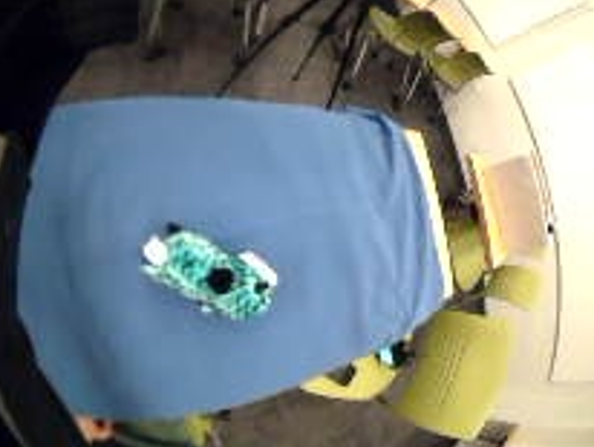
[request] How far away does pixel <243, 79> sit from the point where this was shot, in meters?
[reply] Around 1.095 m.
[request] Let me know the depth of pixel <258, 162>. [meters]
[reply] Somewhere near 0.318 m.
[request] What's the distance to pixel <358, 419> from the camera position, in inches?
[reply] Somewhere near 50.6 in.
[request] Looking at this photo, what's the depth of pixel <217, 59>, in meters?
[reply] Roughly 1.033 m from the viewpoint.
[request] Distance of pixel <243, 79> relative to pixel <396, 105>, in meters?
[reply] Around 1.280 m, point to point.
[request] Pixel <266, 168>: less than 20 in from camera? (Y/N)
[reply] Y
